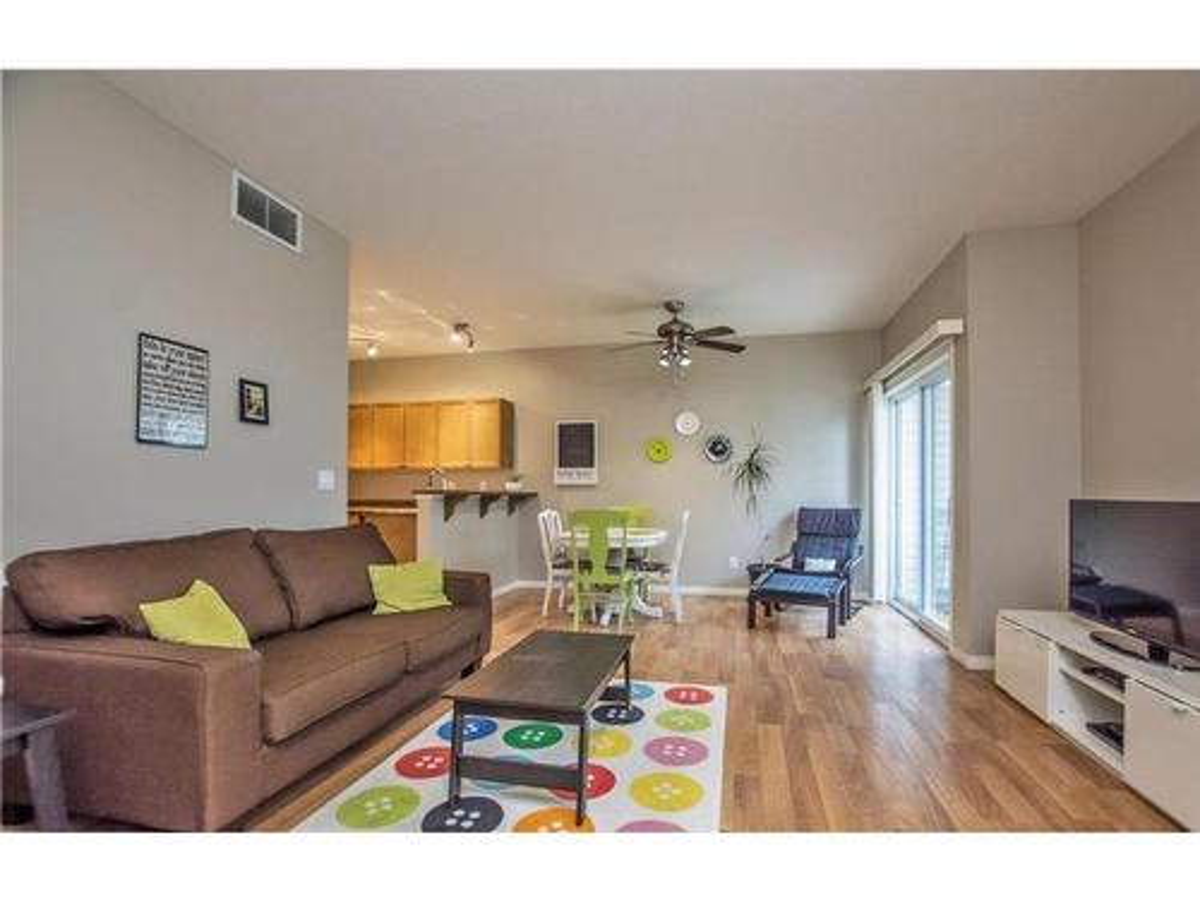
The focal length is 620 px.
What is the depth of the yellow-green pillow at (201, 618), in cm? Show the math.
Opposite edges: (141, 618), (239, 618)
Actual size ≈ 35.4 cm
Size in pixels = 239 − 141 = 98 px
Distance = focal length × actual size / size in pixels = 620 × 35.4 / 98 = 224.0 cm
